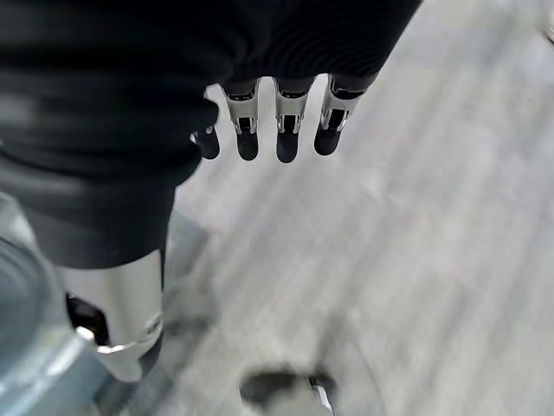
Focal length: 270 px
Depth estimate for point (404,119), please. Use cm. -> 62.8
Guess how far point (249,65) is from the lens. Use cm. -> 7.6
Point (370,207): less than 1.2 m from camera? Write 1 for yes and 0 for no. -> 1
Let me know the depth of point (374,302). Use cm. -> 54.8
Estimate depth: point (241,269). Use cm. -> 59.9
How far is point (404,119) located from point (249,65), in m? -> 0.670
